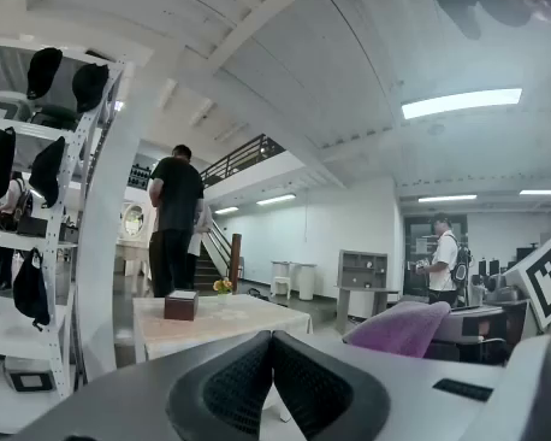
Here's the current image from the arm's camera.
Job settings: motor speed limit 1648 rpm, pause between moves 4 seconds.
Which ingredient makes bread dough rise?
Yeast
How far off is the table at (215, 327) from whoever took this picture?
62 centimeters
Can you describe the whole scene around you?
I'm in a bright, white-walled indoor space with a staircase and a railed upper level. A person in dark clothes stands near a cloth-covered table with a small dark box on it, and another person in a white top and cap stands to the right. Shelving hung with black items is on the left, and a purple chair is on the right.
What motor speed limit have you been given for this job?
1648 rpm
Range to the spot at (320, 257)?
380 centimeters
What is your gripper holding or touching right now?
My gripper doesn't appear to be holding anything.
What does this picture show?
It shows a wide view past a black gripper into a white room with people, tables, shelving and a staircase.
